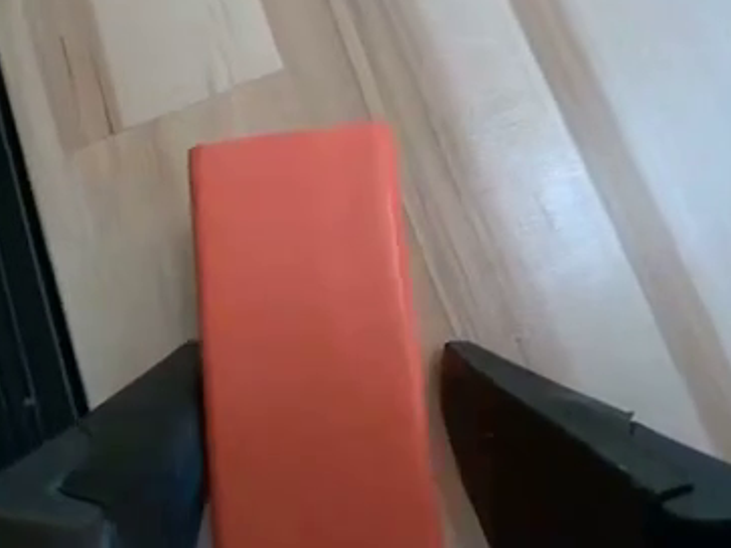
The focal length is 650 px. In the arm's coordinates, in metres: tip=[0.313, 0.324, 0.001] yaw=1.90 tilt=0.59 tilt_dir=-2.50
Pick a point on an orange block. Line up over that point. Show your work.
Orange block: pixel (323, 494)
Spot straight below the gripper: (338, 367)
Error right in the image ≈ 0.000 m
Error up in the image ≈ -0.017 m
Image right, in the arm's axes = (cos(yaw), sin(yaw)) = (cos(1.90), sin(1.90)) = (-0.323, 0.946)
Image up, in the arm's axes = (-sin(yaw), cos(yaw)) = (-0.946, -0.323)
Move = error right × image right + error up × image up = 0.000 × (-0.323, 0.946) + (-0.017) × (-0.946, -0.323) = (0.016, 0.005) m
Target = tip + move = (0.313, 0.324) + (0.016, 0.005) = (0.329, 0.329) m
Length of the move = √(0.016² + 0.005²) = 0.017 m
Lined up to begin with (within 0.02 m)? 0.017 < 0.02, so yes
